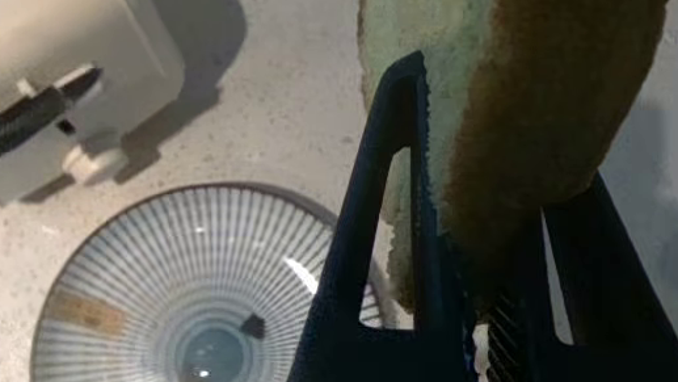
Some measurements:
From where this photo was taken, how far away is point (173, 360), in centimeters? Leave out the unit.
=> 44.7
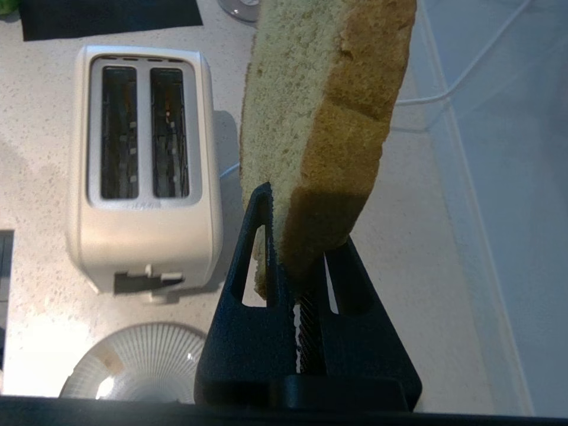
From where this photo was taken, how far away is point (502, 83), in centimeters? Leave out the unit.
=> 50.8
